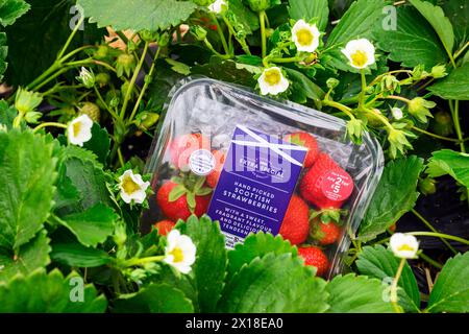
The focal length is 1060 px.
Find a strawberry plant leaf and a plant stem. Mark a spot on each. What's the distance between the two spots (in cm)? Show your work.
Strawberry plant leaf: at (274, 287), depth ≈ 73.5 cm
Plant stem: at (133, 80), depth ≈ 90.5 cm
Gap across the image ≈ 19.3 cm
Depth gap = 90.5 - 73.5 = 17.0 cm
Distance = √(gap across the image² + depth gap²) = √(19.3² + 17.0²) = 25.7 cm
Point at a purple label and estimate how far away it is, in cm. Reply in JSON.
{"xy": [255, 184], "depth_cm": 84.0}
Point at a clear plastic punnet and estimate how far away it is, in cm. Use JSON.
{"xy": [261, 168], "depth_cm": 84.1}
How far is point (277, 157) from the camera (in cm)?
84.4
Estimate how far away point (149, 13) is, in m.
0.858
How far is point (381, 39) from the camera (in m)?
0.920
